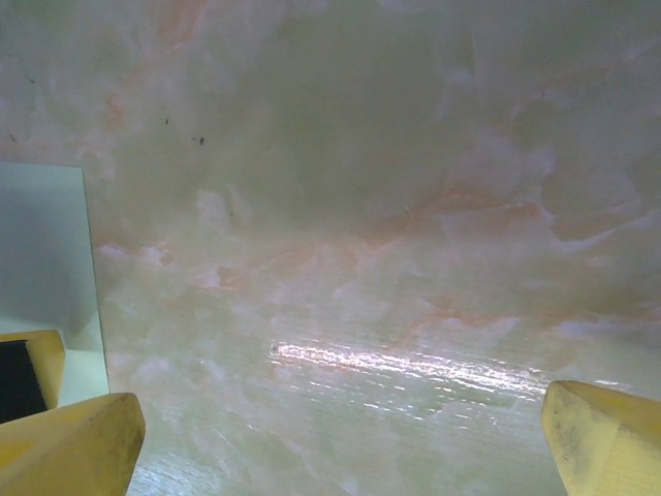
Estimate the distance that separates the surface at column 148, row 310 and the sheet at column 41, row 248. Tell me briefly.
About 6.9 centimeters, straight-line.
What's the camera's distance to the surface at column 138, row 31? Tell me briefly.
The surface at column 138, row 31 sits about 14.3 centimeters away.
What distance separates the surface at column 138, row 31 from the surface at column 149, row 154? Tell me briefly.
4.3 centimeters
